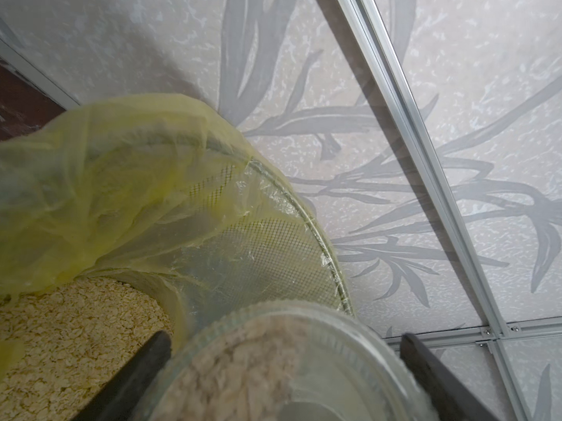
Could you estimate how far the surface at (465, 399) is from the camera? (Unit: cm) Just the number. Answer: 6.2
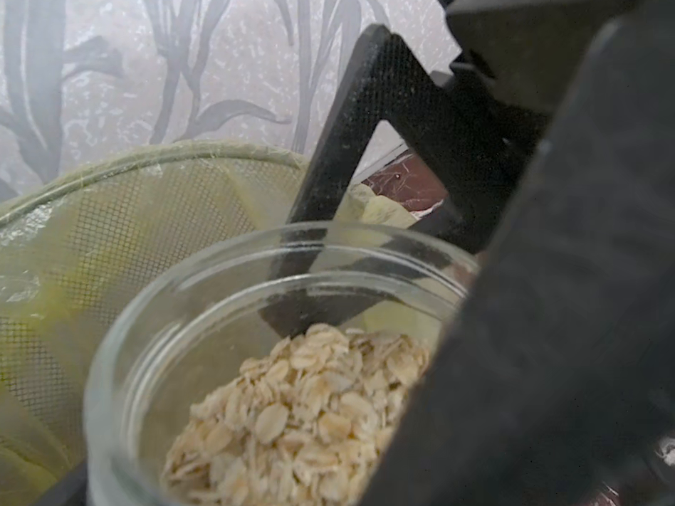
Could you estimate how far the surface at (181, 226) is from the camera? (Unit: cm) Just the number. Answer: 31.2
